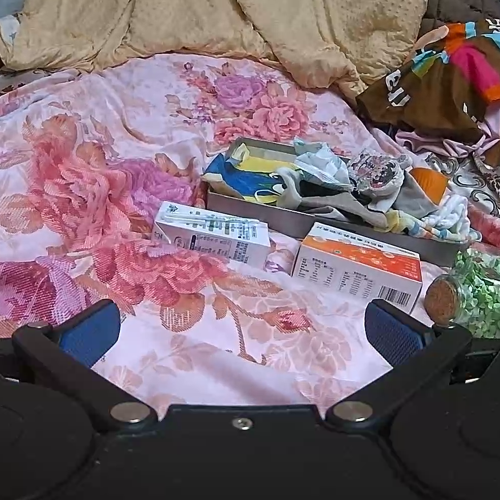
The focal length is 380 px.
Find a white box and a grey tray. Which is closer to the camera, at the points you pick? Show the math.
White box: at (213, 234), depth ~ 35.8 cm
Grey tray: at (253, 208), depth ~ 44.5 cm
Depths: 35.8 < 44.5
Answer: white box
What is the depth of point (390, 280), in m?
0.342
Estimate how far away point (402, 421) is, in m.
0.054
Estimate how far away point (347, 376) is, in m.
0.256
